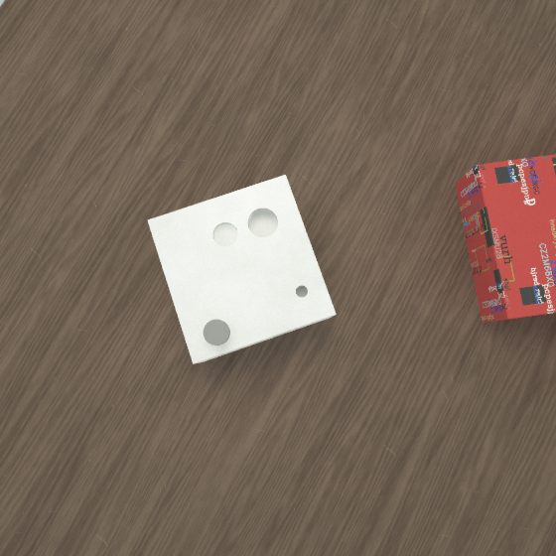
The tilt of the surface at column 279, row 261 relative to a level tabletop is 0°.
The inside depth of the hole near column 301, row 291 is 0.010 metres.
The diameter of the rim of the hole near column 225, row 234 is 0.018 metres.
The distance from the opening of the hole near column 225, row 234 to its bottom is 0.005 metres.
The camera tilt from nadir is 8°.
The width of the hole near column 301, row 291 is 0.009 metres.
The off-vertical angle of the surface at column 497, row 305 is 0°.
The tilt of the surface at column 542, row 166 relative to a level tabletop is 0°.
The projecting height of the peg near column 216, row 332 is 0.008 metres.
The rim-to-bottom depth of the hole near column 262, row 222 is 0.011 metres.
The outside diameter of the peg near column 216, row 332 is 0.018 metres.
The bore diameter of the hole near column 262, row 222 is 0.022 metres.
